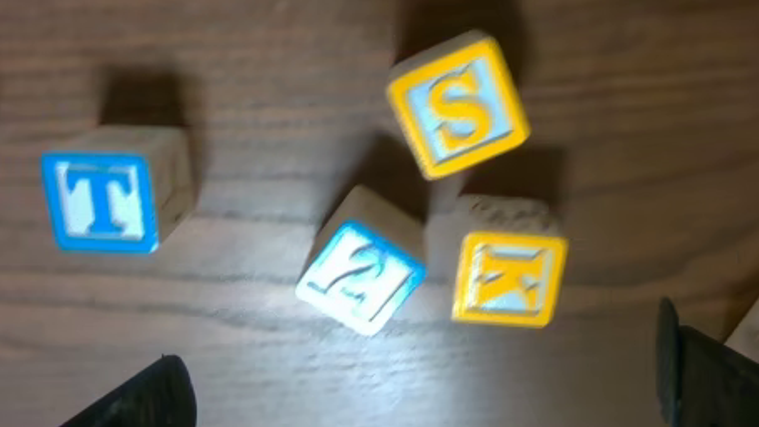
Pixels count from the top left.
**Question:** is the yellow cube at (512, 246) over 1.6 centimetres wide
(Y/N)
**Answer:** Y

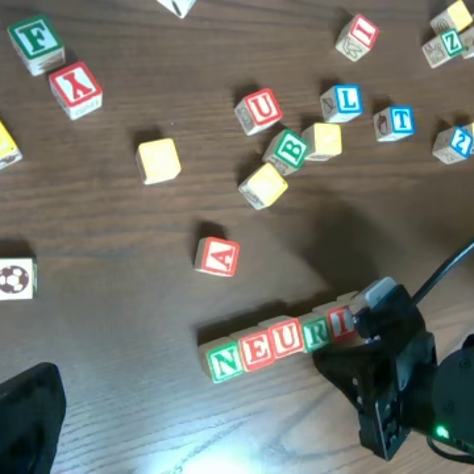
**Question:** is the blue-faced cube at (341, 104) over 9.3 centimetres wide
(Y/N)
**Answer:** N

